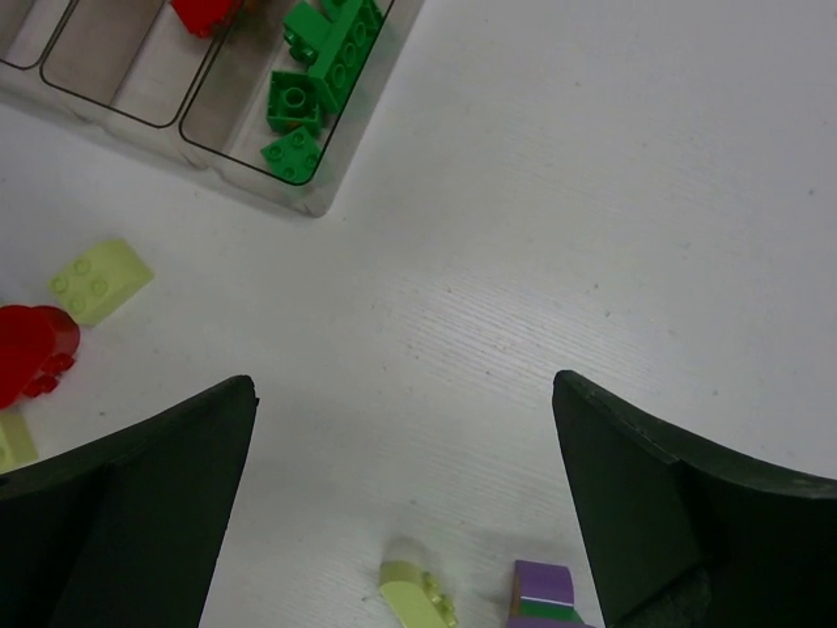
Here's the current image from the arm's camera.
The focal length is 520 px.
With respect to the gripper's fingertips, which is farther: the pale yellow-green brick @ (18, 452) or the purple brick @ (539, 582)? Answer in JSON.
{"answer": "pale yellow-green brick"}
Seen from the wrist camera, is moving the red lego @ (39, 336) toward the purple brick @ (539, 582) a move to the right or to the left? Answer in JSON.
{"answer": "right"}
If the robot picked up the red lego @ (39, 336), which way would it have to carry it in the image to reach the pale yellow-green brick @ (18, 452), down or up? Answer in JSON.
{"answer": "down"}
